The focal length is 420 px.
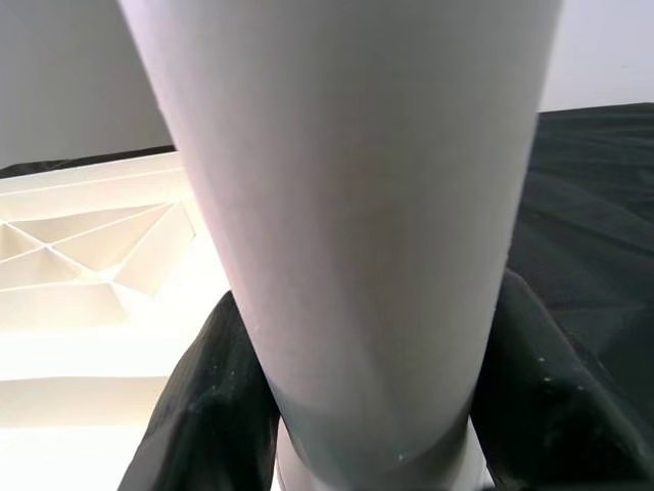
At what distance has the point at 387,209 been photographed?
48mm

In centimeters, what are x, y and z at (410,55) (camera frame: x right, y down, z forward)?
(0.8, -1.8, 4.0)

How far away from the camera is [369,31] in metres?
0.039

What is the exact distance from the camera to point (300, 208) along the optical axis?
4.9 centimetres

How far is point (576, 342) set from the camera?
0.062 meters

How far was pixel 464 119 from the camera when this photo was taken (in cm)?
4.5

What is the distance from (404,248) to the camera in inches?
2.01

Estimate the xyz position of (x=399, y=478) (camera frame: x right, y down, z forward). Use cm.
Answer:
(1.1, 3.7, 6.3)

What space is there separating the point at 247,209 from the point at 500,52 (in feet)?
0.110

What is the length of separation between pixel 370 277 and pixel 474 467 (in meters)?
0.048

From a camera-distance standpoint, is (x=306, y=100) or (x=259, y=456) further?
(x=259, y=456)

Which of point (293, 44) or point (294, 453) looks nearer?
point (293, 44)

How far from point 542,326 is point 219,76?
5.6 centimetres

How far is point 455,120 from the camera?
4.4 centimetres

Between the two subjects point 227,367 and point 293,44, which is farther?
point 227,367

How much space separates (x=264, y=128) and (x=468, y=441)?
6.1 centimetres

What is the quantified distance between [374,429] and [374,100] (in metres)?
0.043

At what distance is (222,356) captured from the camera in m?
0.062

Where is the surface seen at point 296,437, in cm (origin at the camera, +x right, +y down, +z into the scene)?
(-0.5, 3.2, 6.6)

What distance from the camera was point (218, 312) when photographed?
0.071 m

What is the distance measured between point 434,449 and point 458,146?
4.5cm
